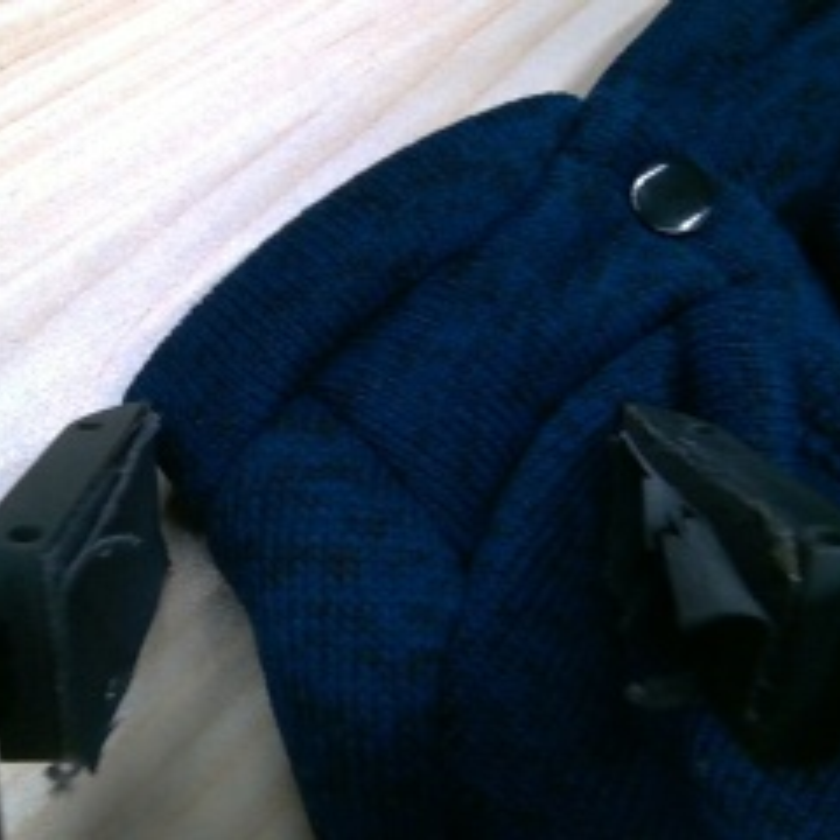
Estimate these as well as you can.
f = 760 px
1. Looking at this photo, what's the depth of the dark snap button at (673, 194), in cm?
10.3 cm
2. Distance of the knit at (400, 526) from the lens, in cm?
8.3 cm
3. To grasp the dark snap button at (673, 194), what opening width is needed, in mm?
11 mm
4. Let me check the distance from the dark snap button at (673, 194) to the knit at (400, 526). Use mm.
61 mm
